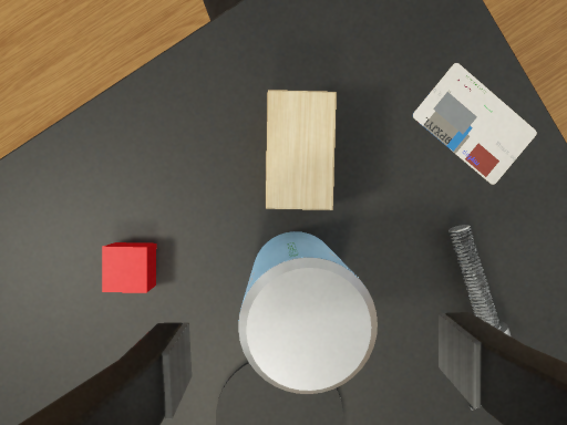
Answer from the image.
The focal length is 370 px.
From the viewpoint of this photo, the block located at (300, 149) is twenty-three centimetres away.
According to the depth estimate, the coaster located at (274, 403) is twenty-nine centimetres from the camera.
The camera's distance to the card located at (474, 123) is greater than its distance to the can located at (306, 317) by twelve centimetres.
